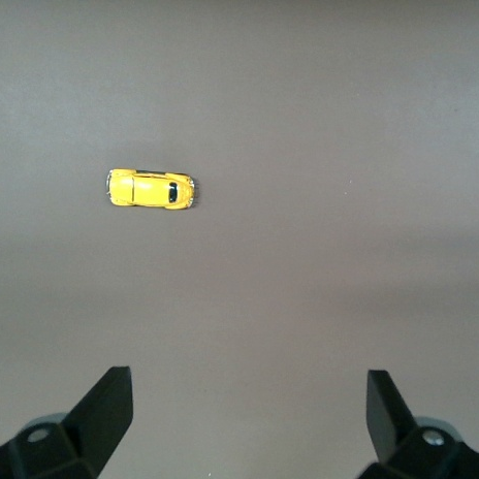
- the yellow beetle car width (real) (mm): 45
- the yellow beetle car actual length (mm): 110
